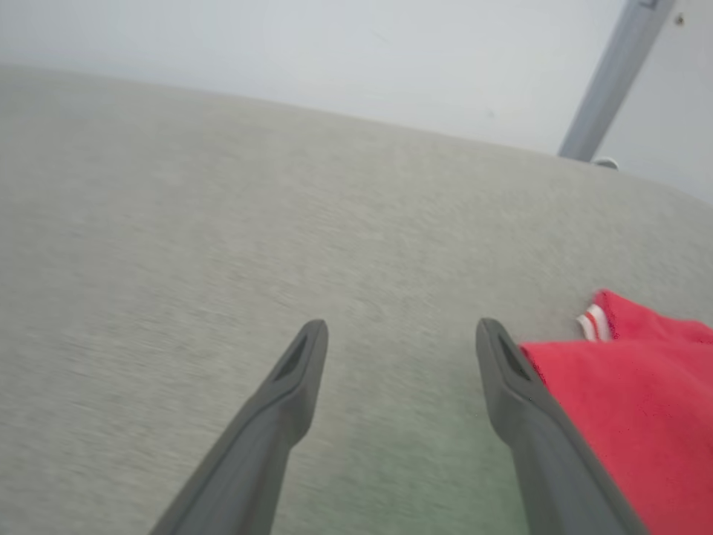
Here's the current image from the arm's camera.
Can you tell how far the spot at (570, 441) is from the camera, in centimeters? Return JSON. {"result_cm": 6.3}
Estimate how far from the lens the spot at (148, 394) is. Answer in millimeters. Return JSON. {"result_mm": 172}
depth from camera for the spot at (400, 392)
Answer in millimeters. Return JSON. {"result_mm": 175}
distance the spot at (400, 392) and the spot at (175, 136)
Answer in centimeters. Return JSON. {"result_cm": 27.8}
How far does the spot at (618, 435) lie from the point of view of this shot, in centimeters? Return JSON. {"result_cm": 13.7}
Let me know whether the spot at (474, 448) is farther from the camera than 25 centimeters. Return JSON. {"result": false}
